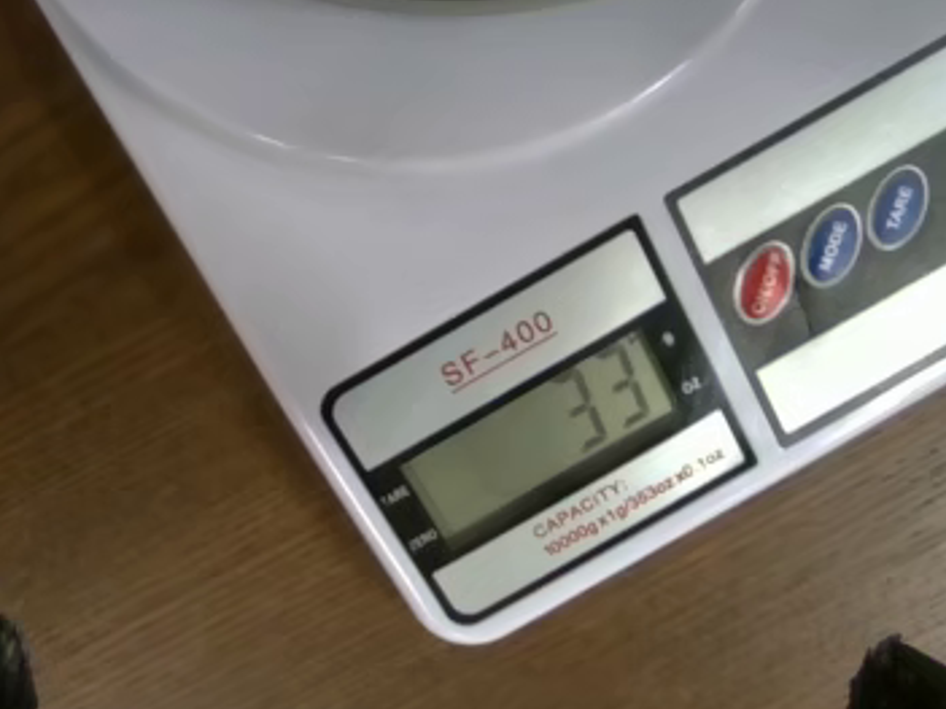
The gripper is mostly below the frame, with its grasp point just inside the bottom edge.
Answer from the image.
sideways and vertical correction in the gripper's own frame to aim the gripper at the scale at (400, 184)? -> Left 0.9 cm, then up 3.4 cm.
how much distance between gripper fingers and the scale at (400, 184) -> Approx. 9.0 cm.
